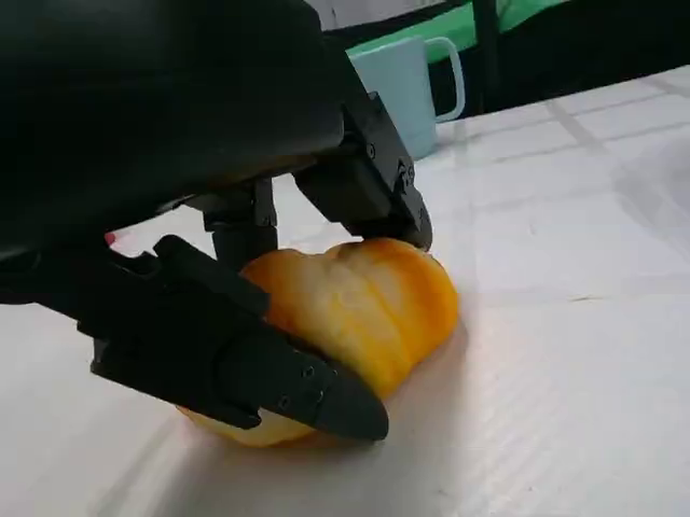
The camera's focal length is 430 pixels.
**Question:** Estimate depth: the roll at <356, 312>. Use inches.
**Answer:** Around 5.0 inches

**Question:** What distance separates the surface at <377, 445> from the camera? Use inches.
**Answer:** Around 4.9 inches

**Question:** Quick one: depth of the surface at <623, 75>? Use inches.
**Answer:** Around 17.0 inches

